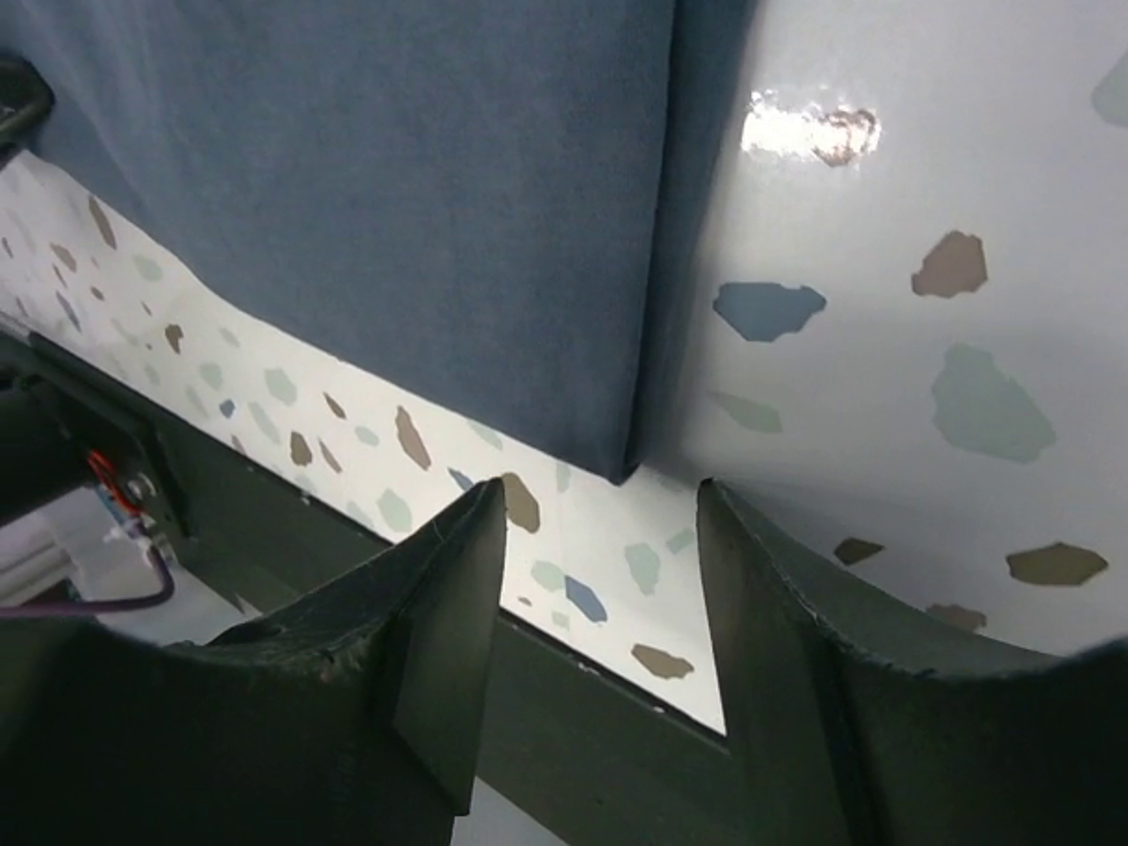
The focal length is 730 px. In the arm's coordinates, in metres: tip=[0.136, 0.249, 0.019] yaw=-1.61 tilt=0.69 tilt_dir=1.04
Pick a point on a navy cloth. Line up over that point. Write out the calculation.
Navy cloth: at (401, 154)
Going straight down, the gripper lands at: (627, 477)
Gap right in the picture ~ -0.044 m
Gap up in the picture ~ 0.063 m
Picture right, in the arm's axes = (cos(yaw), sin(yaw)) = (cos(-1.61), sin(-1.61)) = (-0.039, -0.999)
Picture up, in the arm's axes = (-sin(yaw), cos(yaw)) = (0.999, -0.039)
Move = gap right * picture right + gap up * picture up = -0.044 * (-0.039, -0.999) + 0.063 * (0.999, -0.039) = (0.065, 0.041) m
Target = tip + move = (0.136, 0.249) + (0.065, 0.041) = (0.201, 0.290) m
Distance to move = sqrt(0.065**2 + 0.041**2) = 0.077 m
Lined up already (within 0.02 m)? 0.077 >= 0.02, so no
